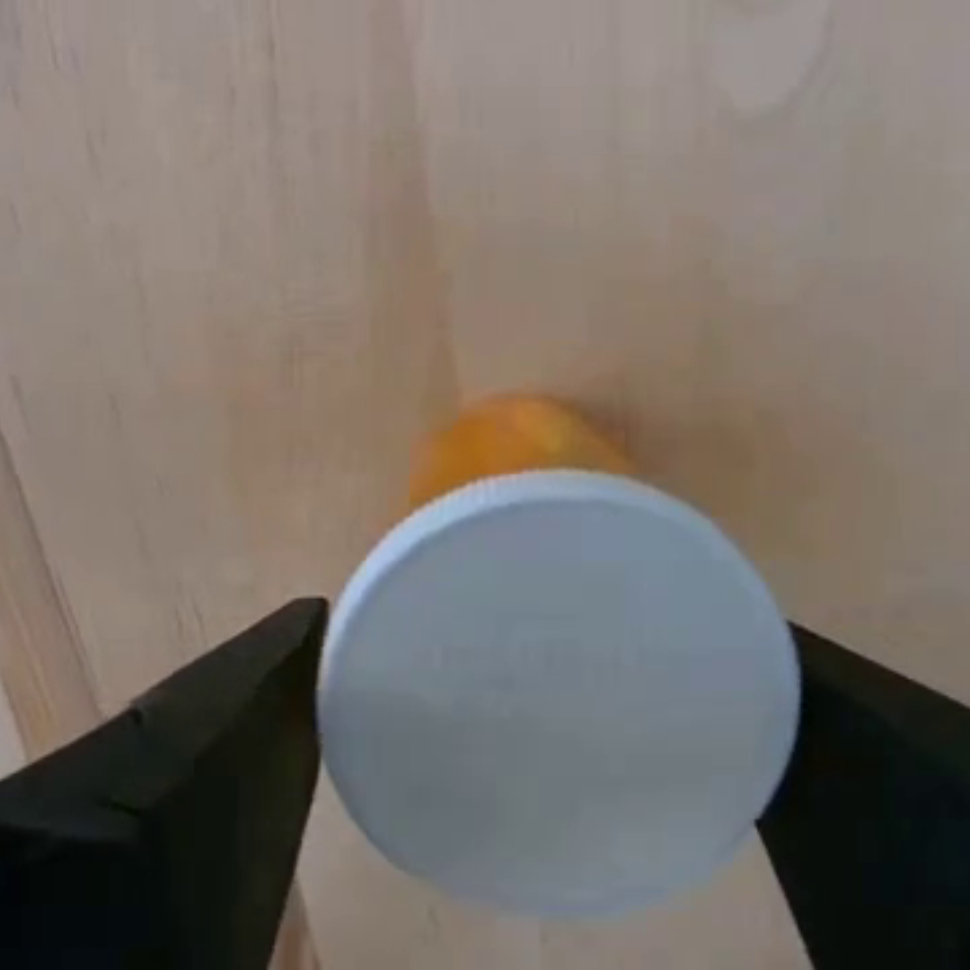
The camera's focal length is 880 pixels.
please estimate depth for the white cap
A) 14.4 centimeters B) 1.9 centimeters C) 3.7 centimeters D) 7.3 centimeters
Answer: D)
What would you say the width of the white cap is?
A) 11.9 centimeters B) 20.3 centimeters C) 4.1 centimeters D) 6.9 centimeters
Answer: C)
